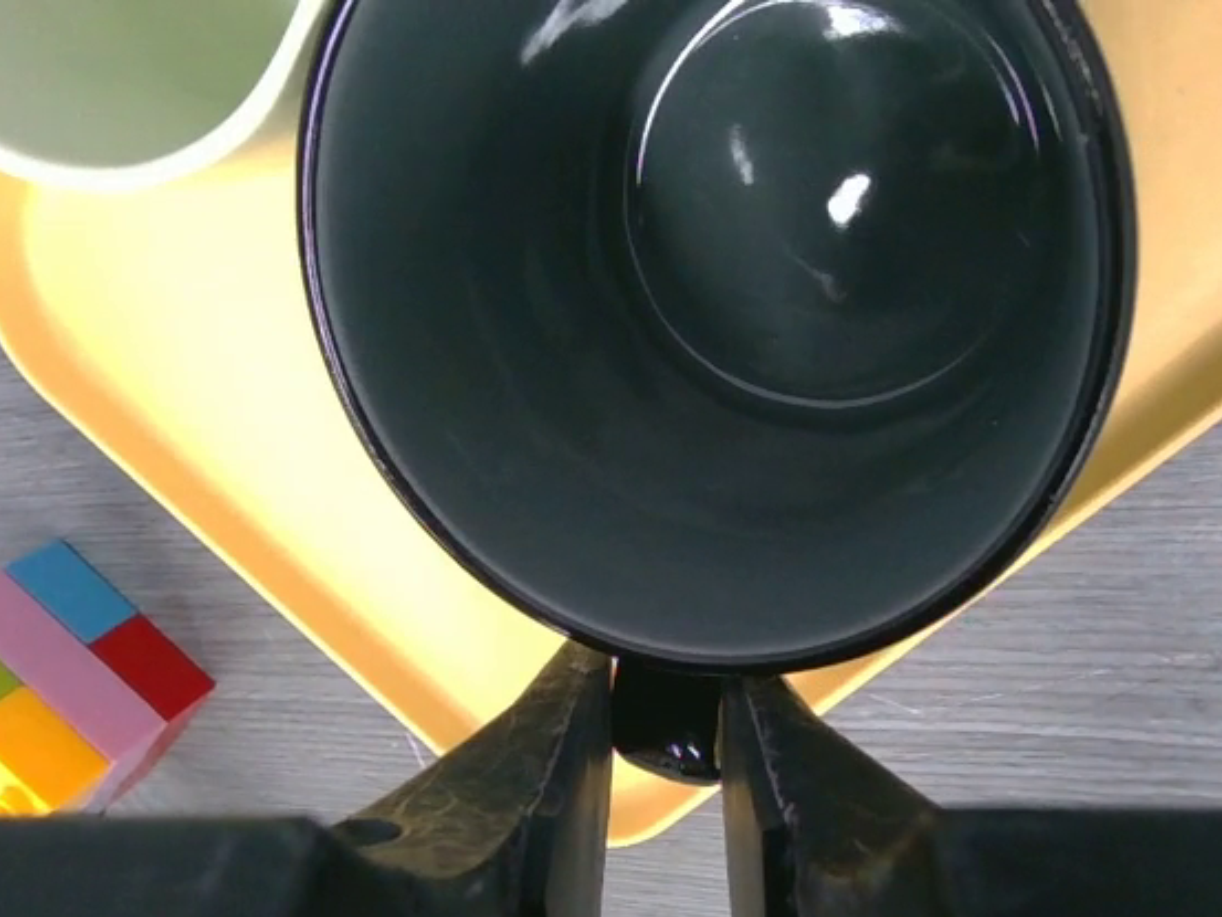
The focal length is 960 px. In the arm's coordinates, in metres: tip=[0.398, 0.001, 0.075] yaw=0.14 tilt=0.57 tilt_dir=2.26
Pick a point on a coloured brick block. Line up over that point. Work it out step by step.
Coloured brick block: pixel (54, 575)
Spot straight below the gripper: (665, 657)
Gap right in the image ≈ -0.208 m
Gap up in the image ≈ -0.041 m, after correcting for the viewing angle (in raw pixels, the point is above the landing spot)
Image right, in the arm's axes = (cos(yaw), sin(yaw)) = (cos(0.14), sin(0.14)) = (0.990, 0.140)
Image up, in the arm's axes = (-sin(yaw), cos(yaw)) = (-0.140, 0.990)
Move = gap right * image right + gap up * image up = -0.208 * (0.990, 0.140) + (-0.041) * (-0.140, 0.990) = (-0.200, -0.070) m
Goal = tip + move = (0.398, 0.001) + (-0.200, -0.070) = (0.198, -0.069) m
Length of the move = sqrt((-0.200)^2 + (-0.070)^2) = 0.212 m
Lined up before moving (within 0.02 m)? 0.212 >= 0.02, so no
